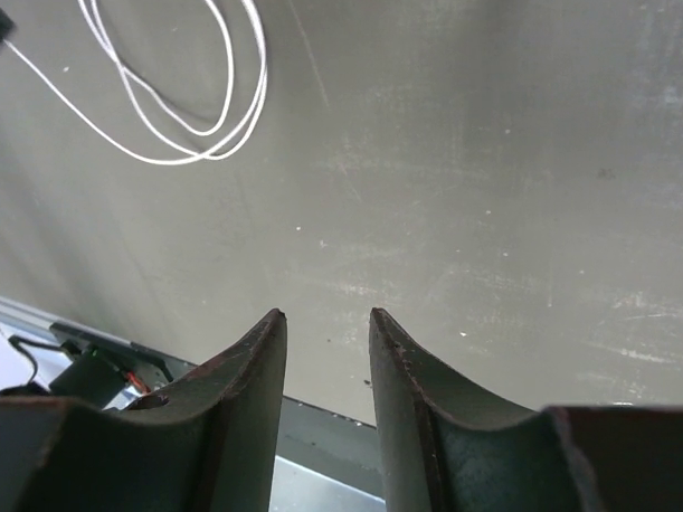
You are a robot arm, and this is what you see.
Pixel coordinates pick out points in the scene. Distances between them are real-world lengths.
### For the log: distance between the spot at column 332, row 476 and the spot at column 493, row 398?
41.8 cm

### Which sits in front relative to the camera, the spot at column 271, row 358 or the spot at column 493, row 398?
The spot at column 493, row 398

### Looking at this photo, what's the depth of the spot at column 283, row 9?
18.0 cm

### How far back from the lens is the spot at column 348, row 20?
17.1 cm

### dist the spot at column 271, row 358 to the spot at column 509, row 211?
13.2 cm

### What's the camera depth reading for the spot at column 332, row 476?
44.3 cm

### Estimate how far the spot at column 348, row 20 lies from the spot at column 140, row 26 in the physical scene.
11.4 cm

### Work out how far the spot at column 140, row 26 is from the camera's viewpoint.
21.6 cm

